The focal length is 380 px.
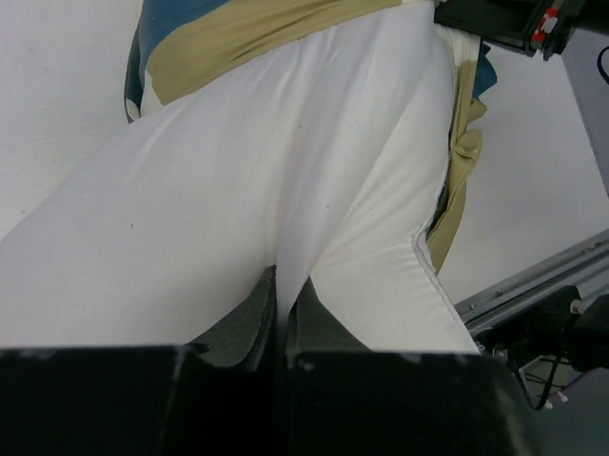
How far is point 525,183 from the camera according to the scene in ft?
1.887

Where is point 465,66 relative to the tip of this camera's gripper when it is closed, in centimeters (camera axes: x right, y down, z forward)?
(13.0, -14.3, 12.7)

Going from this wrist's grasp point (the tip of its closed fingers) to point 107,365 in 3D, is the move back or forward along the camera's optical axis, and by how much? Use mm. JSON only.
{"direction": "back", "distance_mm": 117}

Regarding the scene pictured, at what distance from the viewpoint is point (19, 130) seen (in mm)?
360

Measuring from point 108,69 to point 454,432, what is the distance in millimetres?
461

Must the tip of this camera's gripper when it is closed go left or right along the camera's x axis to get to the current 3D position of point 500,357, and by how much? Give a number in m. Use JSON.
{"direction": "right", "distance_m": 0.283}

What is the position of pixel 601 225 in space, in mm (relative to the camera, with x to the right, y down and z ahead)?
(520, -16, 631)

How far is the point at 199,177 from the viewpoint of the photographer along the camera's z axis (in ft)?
0.516

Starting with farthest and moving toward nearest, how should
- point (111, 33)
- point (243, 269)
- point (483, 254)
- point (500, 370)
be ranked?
point (483, 254) > point (111, 33) > point (243, 269) > point (500, 370)

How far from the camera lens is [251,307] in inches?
4.01

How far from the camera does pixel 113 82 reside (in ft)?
1.284

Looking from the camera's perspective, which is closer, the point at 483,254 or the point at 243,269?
the point at 243,269

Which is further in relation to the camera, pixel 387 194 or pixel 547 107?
pixel 547 107

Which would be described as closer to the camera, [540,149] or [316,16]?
[316,16]

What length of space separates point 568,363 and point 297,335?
602 mm

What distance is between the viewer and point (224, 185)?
0.516 feet

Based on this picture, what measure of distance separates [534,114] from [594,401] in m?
0.458

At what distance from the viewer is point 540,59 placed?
611mm

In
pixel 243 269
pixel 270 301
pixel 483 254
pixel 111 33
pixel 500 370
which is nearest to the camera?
pixel 500 370

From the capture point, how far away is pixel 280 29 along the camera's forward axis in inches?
6.88

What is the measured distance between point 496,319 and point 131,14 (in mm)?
602

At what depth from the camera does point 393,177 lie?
0.180m

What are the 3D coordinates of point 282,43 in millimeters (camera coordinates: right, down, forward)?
(-8, -90, 175)

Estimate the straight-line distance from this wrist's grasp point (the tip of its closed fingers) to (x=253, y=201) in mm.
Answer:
35

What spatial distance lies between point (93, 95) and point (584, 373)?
76.8 cm

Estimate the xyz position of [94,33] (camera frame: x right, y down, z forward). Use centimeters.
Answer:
(-21.7, -21.3, 39.1)

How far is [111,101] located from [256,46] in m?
0.283
